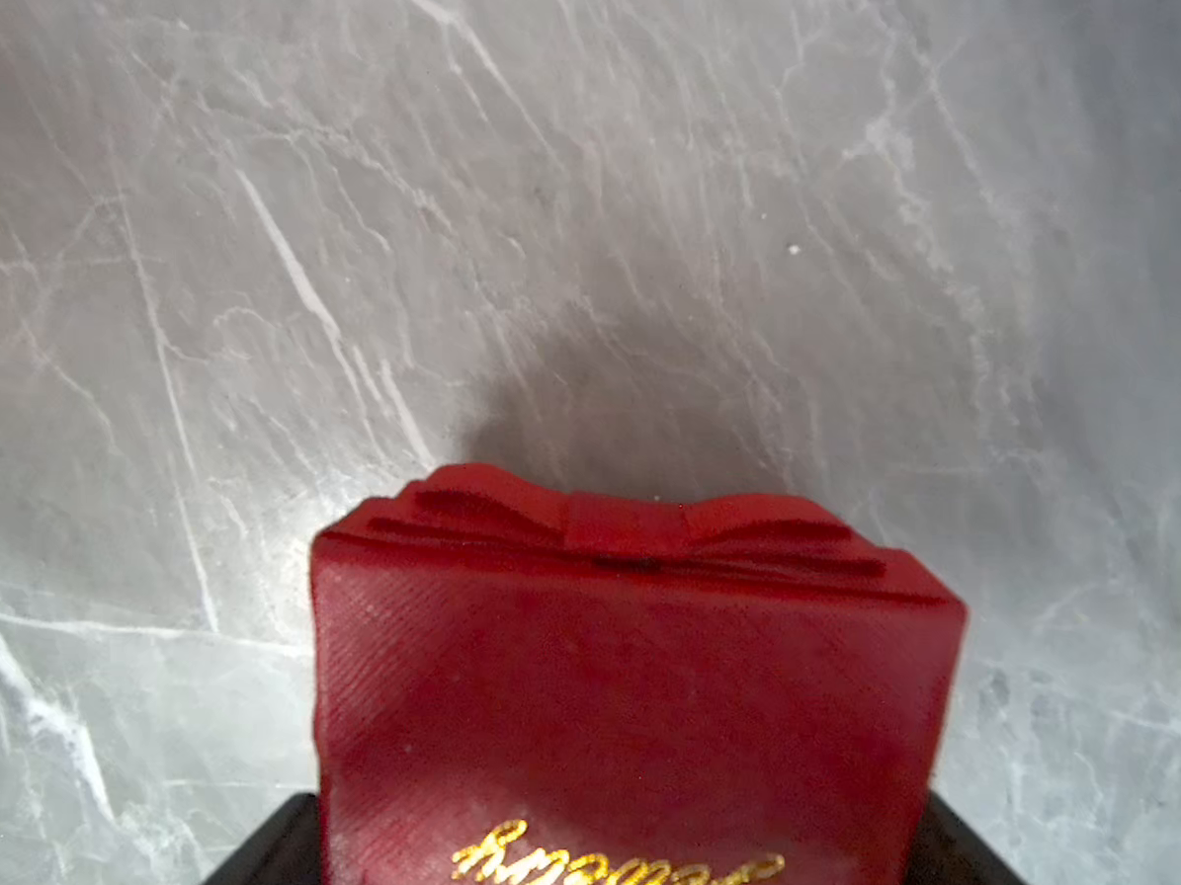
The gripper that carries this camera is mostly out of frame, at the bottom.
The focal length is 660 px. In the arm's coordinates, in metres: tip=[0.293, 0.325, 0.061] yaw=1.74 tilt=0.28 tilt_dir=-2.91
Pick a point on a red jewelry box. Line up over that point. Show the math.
Red jewelry box: at (629, 683)
Spot straight below the gripper: (615, 827)
Offset right in the image ~ 0.002 m
Offset up in the image ~ 0.025 m
Image right, in the arm's axes = (cos(yaw), sin(yaw)) = (cos(1.74), sin(1.74)) = (-0.168, 0.986)
Image up, in the arm's axes = (-sin(yaw), cos(yaw)) = (-0.986, -0.168)
Move = offset right * image right + offset up * image up = 0.002 * (-0.168, 0.986) + 0.025 * (-0.986, -0.168) = (-0.025, -0.002) m
New position = tip + move = (0.293, 0.325) + (-0.025, -0.002) = (0.268, 0.323) m
Length of the move = sqrt((-0.025)**2 + (-0.002)**2) = 0.025 m
Already lined up (within 0.02 m)? 0.025 >= 0.02, so no
